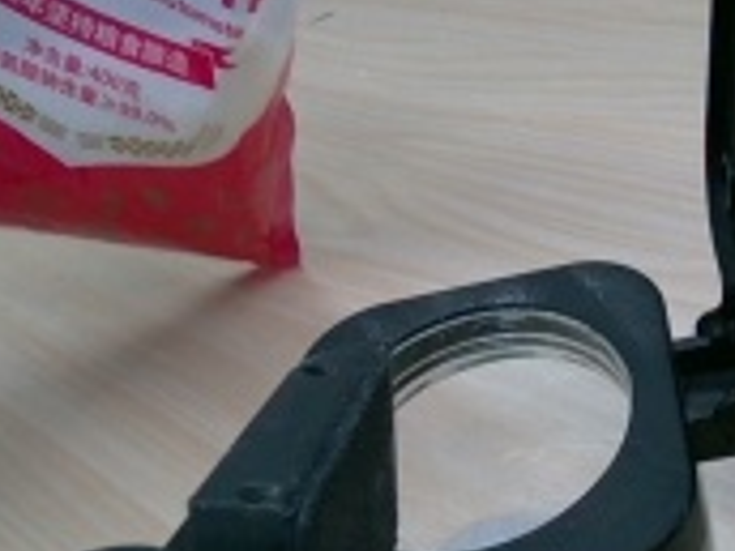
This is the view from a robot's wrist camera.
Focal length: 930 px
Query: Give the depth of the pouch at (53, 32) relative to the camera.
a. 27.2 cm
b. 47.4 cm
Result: a
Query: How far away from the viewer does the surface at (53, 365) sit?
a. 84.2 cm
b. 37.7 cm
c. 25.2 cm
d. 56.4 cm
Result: b
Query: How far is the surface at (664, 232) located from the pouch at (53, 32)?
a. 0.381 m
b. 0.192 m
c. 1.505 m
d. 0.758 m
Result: b
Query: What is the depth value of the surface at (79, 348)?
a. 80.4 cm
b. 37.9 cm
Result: b
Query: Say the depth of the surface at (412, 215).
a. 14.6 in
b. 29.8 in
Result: a
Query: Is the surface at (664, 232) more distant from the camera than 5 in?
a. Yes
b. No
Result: a
